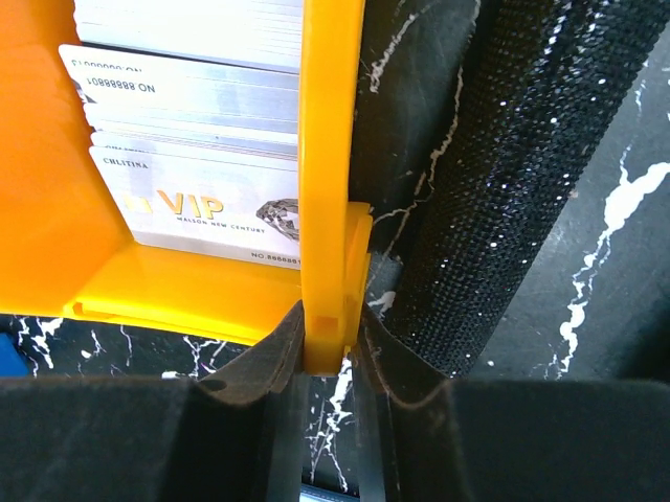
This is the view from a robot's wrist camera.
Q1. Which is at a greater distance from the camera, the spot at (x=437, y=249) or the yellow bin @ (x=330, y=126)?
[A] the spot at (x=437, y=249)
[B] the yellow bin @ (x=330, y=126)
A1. A

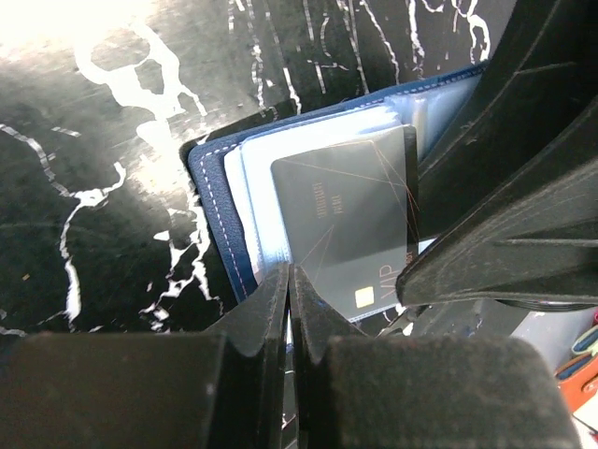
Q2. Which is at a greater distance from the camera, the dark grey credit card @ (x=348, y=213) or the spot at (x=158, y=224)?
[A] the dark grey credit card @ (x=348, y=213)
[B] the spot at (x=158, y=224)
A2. A

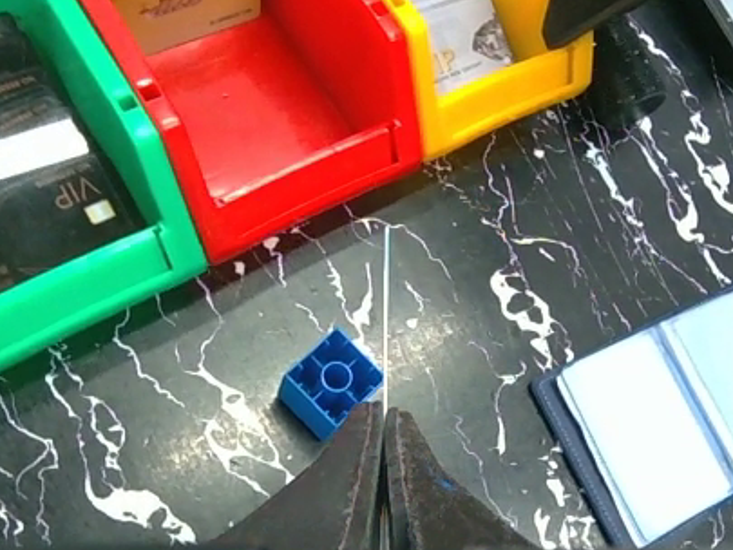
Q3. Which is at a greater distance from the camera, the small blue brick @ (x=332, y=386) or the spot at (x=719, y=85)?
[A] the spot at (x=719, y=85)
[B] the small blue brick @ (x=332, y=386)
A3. A

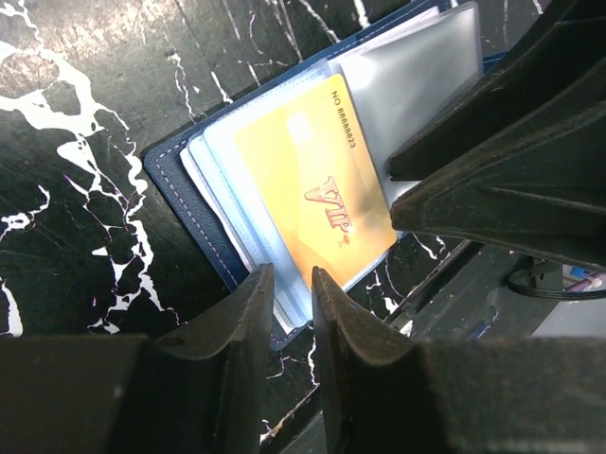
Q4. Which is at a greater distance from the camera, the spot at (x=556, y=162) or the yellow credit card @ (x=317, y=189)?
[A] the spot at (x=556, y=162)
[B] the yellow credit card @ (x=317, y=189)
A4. B

